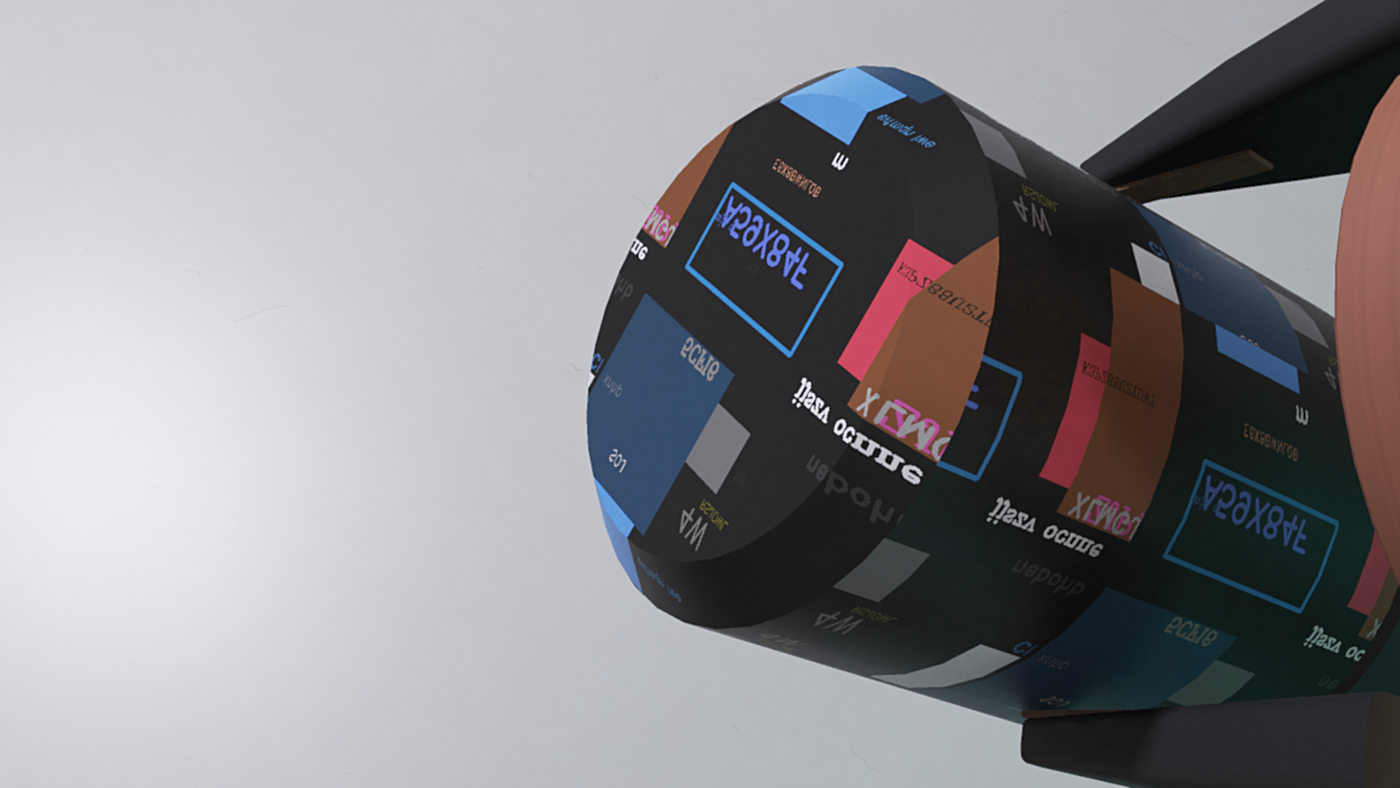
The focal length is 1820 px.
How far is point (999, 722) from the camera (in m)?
0.999
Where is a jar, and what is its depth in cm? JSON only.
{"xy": [977, 423], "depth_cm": 18.1}
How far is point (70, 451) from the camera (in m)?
1.048
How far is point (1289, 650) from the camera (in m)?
0.219
